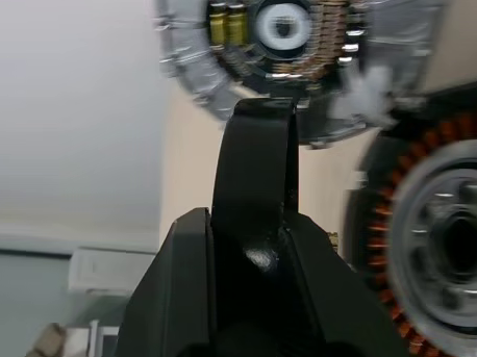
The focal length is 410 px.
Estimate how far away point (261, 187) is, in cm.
8.6
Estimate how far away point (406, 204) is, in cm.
13.4
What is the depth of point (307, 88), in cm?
13.6
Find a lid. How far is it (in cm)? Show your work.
Position in the image: (297, 22)
Edges: (159, 34), (434, 34)
Size in pixels = 434 - 159 = 275 px
Actual size ~ 8.4 cm
Distance = focal length * actual size / size in pixels = 410 * 8.4 / 275 = 12.5 cm
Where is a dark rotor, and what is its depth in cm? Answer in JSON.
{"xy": [462, 246], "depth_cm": 11.5}
